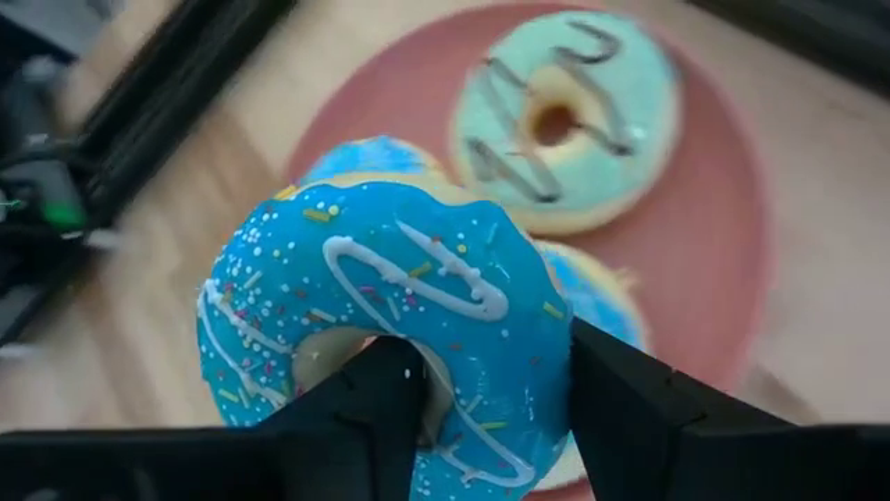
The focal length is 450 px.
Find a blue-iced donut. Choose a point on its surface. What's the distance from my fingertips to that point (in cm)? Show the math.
Where the fingertips would meet: pixel (488, 329), depth ≈ 10.9 cm
Blue-iced donut: pixel (363, 256), depth ≈ 7.8 cm
Forward = object depth - fingertip depth = 7.8 - 10.9 = -3.1 cm
Right of the fingertips ≈ -2.5 cm
Down from the fingertips ≈ -1.8 cm
Straight-line distance = √(forward² + right² + down²) = √((-3.1)² + (-2.5)² + (-1.8)²) = 4.4 cm
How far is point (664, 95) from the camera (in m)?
0.13
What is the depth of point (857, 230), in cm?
14.4
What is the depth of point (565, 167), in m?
0.15
